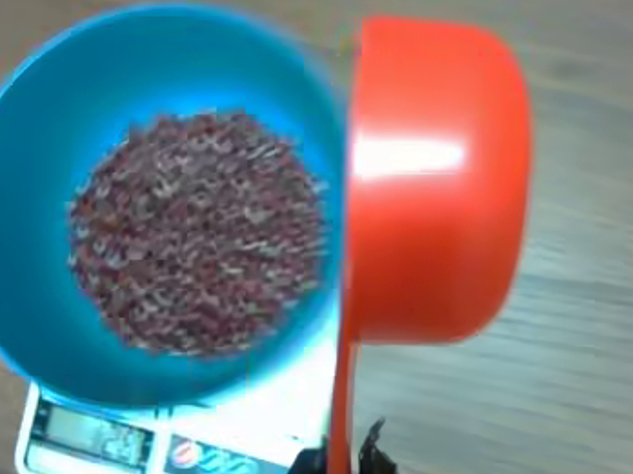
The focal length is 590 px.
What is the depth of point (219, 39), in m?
0.25
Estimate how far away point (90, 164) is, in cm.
28.9
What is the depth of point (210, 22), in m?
0.24
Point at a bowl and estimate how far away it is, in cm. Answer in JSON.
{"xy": [182, 59], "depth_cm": 26.9}
